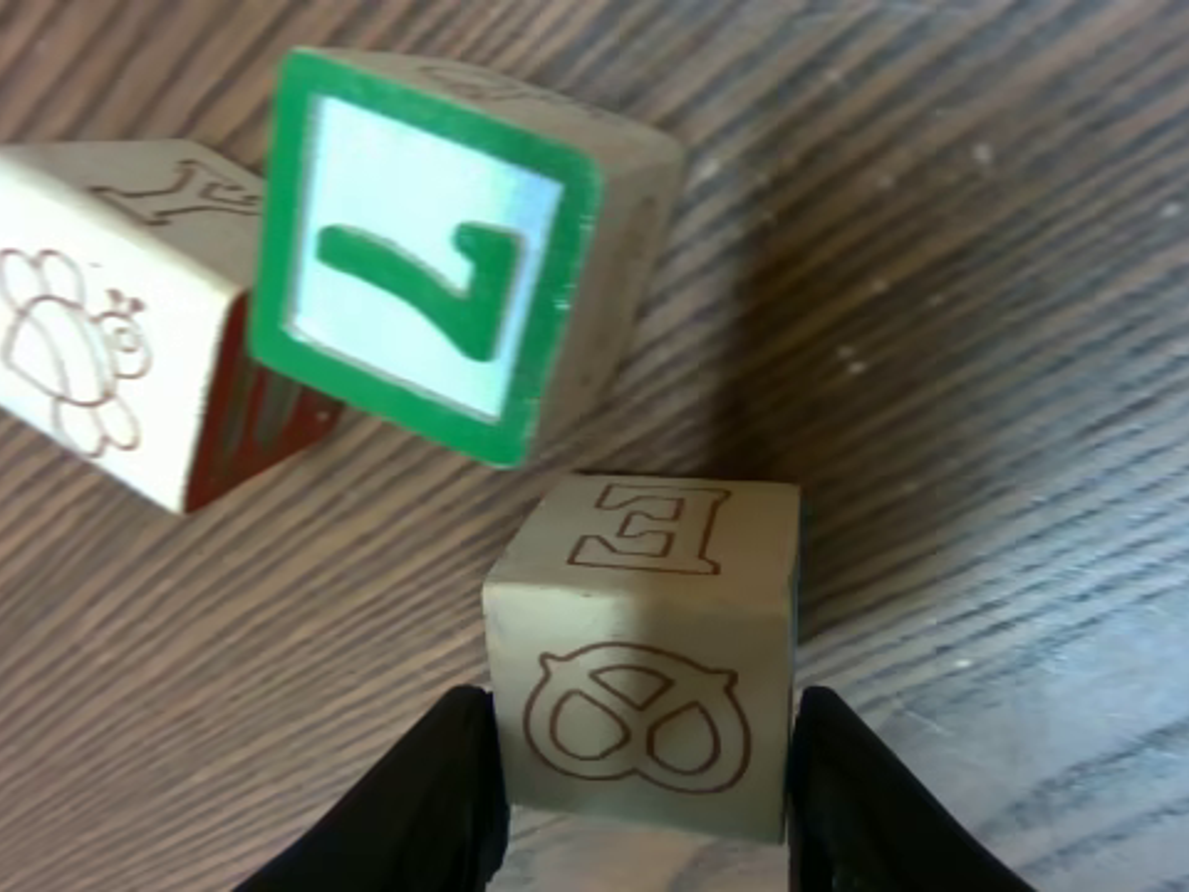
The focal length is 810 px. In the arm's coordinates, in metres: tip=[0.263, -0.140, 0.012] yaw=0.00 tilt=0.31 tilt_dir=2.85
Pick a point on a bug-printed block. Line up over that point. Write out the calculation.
Bug-printed block: at (115, 224)
Spot straight below the gripper: (614, 732)
Error right in the image ≈ -0.048 m
Error up in the image ≈ 0.058 m
Image right, in the arm's axes = (cos(yaw), sin(yaw)) = (cos(0.00), sin(0.00)) = (1.000, 0.000)
Image up, in the arm's axes = (-sin(yaw), cos(yaw)) = (0.000, 1.000)
Move = error right × image right + error up × image up = -0.048 × (1.000, 0.000) + 0.058 × (0.000, 1.000) = (-0.048, 0.058) m
New position = tip + move = (0.263, -0.140) + (-0.048, 0.058) = (0.215, -0.082) m
Length of the move = √((-0.048)² + 0.058²) = 0.075 m
Lined up to begin with (within 0.02 m)? 0.075 ≥ 0.02, so no
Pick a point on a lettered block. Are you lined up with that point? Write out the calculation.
Lettered block: at (637, 595)
Spot straight below the gripper: (614, 732)
Error right in the image ≈ 0.004 m
Error up in the image ≈ 0.023 m
Image right, in the arm's axes = (cos(yaw), sin(yaw)) = (cos(0.00), sin(0.00)) = (1.000, 0.000)
Image up, in the arm's axes = (-sin(yaw), cos(yaw)) = (0.000, 1.000)
Move = error right × image right + error up × image up = 0.004 × (1.000, 0.000) + 0.023 × (0.000, 1.000) = (0.004, 0.023) m
New position = tip + move = (0.263, -0.140) + (0.004, 0.023) = (0.267, -0.117) m
Length of the move = √(0.004² + 0.023²) = 0.023 m
Lined up (within 0.02 m)? 0.023 ≥ 0.02, so no
